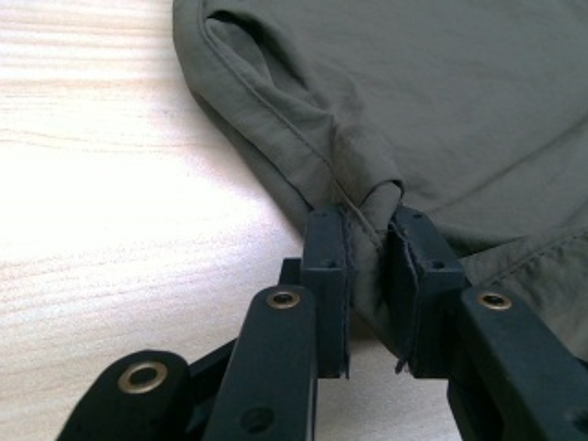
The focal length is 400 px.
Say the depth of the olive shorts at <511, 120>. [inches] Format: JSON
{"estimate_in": 6.6}
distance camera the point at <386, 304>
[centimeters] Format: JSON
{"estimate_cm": 9.5}
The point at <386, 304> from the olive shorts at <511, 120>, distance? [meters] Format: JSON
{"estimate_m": 0.122}
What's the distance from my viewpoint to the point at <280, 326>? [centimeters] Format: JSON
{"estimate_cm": 6.5}
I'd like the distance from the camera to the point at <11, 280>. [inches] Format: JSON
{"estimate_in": 4.4}
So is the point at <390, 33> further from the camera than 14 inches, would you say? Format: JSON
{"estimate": false}
